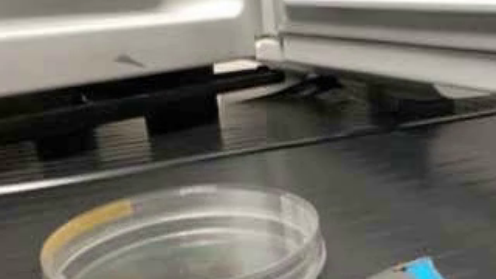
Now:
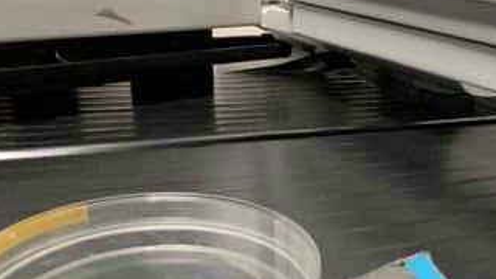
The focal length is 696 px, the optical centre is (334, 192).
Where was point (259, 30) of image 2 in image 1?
[255, 62]
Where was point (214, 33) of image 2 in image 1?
[216, 68]
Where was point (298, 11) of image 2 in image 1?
[287, 41]
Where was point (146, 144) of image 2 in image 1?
[167, 164]
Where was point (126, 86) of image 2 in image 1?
[141, 121]
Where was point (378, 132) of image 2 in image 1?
[366, 135]
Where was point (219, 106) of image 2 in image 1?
[226, 129]
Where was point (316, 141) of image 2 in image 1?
[314, 148]
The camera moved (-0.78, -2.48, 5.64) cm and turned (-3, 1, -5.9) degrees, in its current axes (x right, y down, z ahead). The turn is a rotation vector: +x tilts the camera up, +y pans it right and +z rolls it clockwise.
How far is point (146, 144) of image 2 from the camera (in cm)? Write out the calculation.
In image 1: (167, 164)
Lens distortion: small
Corrected for the turn = (167, 164) rotated by (3, -1, 5.9) degrees = (159, 109)
Disparity in y = 109 - 144 = -35 px
Pixels from centre = 109 - 192 = -83 px
Depth = (focal length * move down - pixels from centre * move ahead) / disparity = (696 * (-2.48) - (-83) * 5.64) / (-35) = (-1726.08 - (-468.12)) / (-35) = -1257.96 / (-35) = 35.9 cm
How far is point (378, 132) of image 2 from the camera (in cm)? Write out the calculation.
In image 1: (366, 135)
Lens distortion: small
Corrected for the turn = (366, 135) rotated by (3, -1, 5.9) degrees = (362, 101)
Disparity in y = 101 - 132 = -31 px
Pixels from centre = 101 - 192 = -91 px
Depth = (focal length * move down - pixels from centre * move ahead) / disparity = (696 * (-2.48) - (-91) * 5.64) / (-31) = (-1726.08 - (-513.24)) / (-31) = -1212.84 / (-31) = 39.1 cm
